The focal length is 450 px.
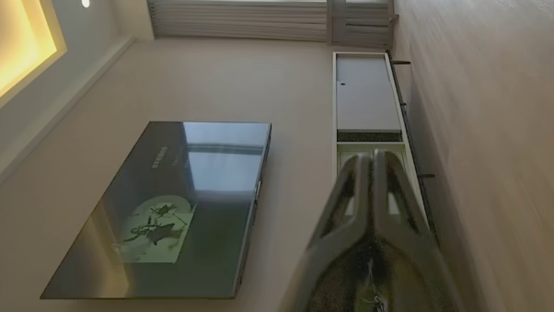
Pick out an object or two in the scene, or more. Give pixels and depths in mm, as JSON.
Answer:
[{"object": "low white cabinet", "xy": [366, 98], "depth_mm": 2340}, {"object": "wall television", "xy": [167, 213], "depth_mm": 2396}]

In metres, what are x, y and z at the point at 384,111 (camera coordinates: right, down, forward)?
(0.534, -0.215, 2.221)

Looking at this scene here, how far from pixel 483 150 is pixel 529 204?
1.278 ft

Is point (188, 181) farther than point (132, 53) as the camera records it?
No

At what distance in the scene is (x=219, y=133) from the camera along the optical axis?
2.876 m

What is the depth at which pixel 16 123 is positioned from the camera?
131.45 inches

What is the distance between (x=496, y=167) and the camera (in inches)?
53.27

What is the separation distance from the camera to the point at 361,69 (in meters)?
2.618

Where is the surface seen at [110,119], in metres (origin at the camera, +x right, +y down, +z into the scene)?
(-1.121, -0.268, 3.398)

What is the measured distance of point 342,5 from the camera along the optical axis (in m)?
3.546

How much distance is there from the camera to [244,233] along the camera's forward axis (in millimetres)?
2199

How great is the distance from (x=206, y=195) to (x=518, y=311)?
5.251 feet

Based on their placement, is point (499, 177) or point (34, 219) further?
point (34, 219)

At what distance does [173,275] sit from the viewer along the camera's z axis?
82.19 inches

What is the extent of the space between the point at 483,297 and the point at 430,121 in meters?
0.999

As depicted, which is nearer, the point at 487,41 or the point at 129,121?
the point at 487,41

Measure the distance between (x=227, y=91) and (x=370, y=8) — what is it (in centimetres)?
130.1

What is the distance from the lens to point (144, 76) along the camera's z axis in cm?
386.0
